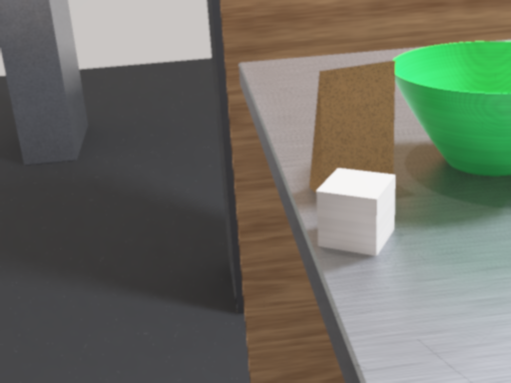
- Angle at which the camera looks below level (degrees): 24 deg
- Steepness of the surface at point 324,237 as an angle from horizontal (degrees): 90 deg
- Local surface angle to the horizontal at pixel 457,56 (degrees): 66 deg
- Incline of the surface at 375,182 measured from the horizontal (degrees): 0 deg
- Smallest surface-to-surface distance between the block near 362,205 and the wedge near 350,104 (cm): 3.5 centimetres
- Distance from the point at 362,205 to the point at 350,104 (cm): 9.5 centimetres
